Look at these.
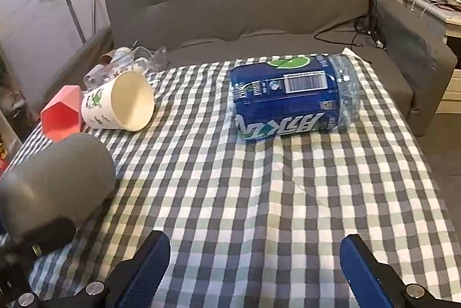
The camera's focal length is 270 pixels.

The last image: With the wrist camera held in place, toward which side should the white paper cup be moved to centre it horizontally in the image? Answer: right
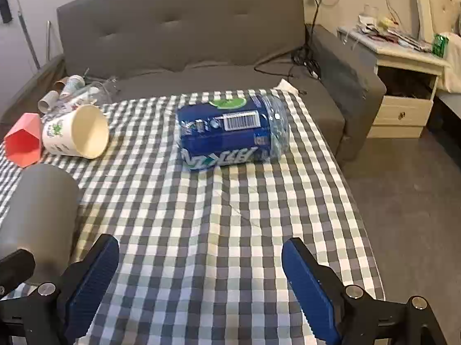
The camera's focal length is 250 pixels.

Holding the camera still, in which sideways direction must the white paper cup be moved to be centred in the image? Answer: right
